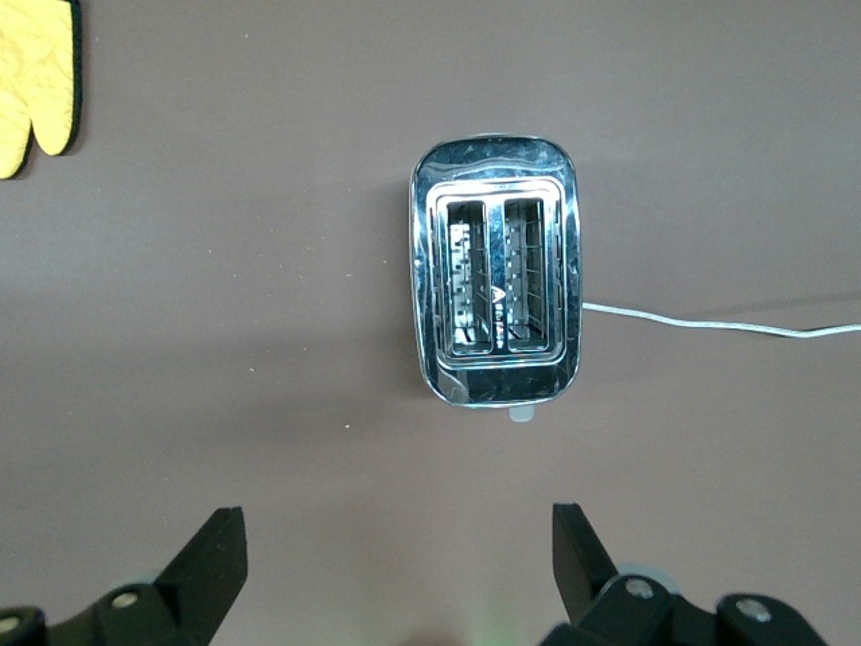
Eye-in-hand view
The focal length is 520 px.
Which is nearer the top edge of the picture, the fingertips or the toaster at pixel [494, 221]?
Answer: the toaster at pixel [494, 221]
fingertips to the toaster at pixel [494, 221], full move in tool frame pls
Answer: right 67 mm, up 116 mm, forward 314 mm
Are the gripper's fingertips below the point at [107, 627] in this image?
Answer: no
